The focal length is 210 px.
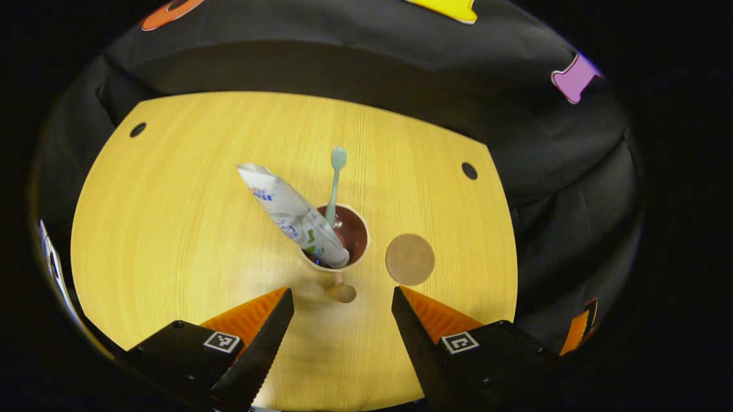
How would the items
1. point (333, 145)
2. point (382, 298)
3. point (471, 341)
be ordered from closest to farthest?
point (471, 341), point (382, 298), point (333, 145)

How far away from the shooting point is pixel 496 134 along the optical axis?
1.516ft

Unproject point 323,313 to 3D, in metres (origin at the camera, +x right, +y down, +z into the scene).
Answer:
(-0.058, 0.174, 0.252)

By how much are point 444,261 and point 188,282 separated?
430 millimetres

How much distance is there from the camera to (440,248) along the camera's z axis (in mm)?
352

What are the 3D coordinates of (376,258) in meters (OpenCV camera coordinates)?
(0.016, 0.092, 0.309)

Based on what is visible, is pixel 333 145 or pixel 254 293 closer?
pixel 254 293

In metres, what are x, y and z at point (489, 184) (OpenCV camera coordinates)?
(0.344, -0.070, 0.495)

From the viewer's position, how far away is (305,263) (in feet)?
0.902

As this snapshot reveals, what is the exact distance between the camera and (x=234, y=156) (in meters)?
0.302

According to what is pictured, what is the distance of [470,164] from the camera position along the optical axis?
0.489 meters

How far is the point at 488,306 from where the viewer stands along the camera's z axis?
1.131 feet

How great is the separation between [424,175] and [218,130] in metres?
0.440

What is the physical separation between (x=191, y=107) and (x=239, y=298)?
499 mm

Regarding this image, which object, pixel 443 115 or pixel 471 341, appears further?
pixel 443 115

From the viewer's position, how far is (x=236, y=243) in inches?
9.88

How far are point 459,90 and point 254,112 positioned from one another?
45.6 centimetres

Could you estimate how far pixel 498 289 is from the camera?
0.376 metres

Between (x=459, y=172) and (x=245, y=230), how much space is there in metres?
0.470

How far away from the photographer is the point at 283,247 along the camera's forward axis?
274 millimetres

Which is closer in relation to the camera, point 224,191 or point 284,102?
point 224,191

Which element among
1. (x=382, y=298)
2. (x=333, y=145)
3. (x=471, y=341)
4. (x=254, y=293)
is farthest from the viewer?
(x=333, y=145)

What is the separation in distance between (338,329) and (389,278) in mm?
119
